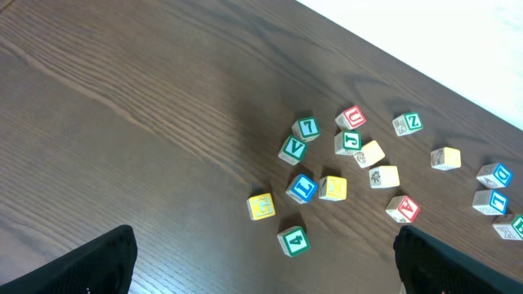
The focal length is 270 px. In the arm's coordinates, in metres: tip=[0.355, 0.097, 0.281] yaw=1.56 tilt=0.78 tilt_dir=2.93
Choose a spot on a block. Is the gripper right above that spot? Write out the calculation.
Block: pixel (292, 239)
Going straight down, the gripper lands at: (221, 232)
Gap right in the picture ≈ 0.091 m
Gap up in the picture ≈ -0.009 m
Picture right, in the arm's axes = (cos(yaw), sin(yaw)) = (cos(1.56), sin(1.56)) = (0.011, 1.000)
Picture up, in the arm's axes = (-sin(yaw), cos(yaw)) = (-1.000, 0.011)
Move = gap right × picture right + gap up × picture up = 0.091 × (0.011, 1.000) + (-0.009) × (-1.000, 0.011) = (0.010, 0.091) m
New position = tip + move = (0.355, 0.097) + (0.010, 0.091) = (0.365, 0.188) m
Distance to move = √(0.010² + 0.091²) = 0.092 m
Lined up (within 0.02 m)? 0.092 ≥ 0.02, so no
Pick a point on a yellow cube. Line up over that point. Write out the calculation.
Yellow cube: pixel (260, 204)
Going straight down, the gripper lands at: (221, 232)
Gap right in the picture ≈ 0.047 m
Gap up in the picture ≈ 0.036 m
Picture right, in the arm's axes = (cos(yaw), sin(yaw)) = (cos(1.56), sin(1.56)) = (0.011, 1.000)
Picture up, in the arm's axes = (-sin(yaw), cos(yaw)) = (-1.000, 0.011)
Move = gap right × picture right + gap up × picture up = 0.047 × (0.011, 1.000) + 0.036 × (-1.000, 0.011) = (-0.035, 0.047) m
New position = tip + move = (0.355, 0.097) + (-0.035, 0.047) = (0.320, 0.144) m
Distance to move = √((-0.035)² + 0.047²) = 0.059 m
Lined up already (within 0.02 m)? 0.059 ≥ 0.02, so no
